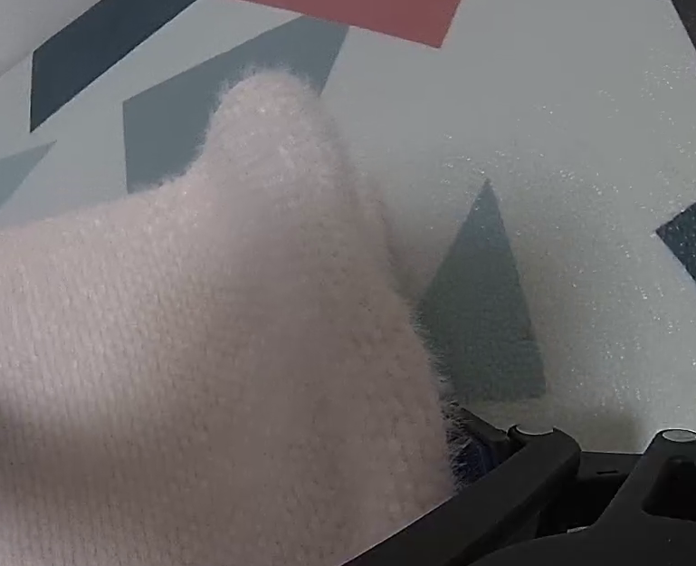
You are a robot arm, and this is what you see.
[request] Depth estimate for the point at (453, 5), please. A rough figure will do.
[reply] 9 inches
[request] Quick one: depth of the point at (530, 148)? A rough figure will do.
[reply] 7 inches
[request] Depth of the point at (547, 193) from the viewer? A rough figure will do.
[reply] 7 inches
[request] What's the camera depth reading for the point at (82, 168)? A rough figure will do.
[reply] 10 inches
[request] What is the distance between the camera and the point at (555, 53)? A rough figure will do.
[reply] 8 inches
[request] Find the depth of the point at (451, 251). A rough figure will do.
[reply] 7 inches
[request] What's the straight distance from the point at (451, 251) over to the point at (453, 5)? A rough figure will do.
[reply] 4 inches
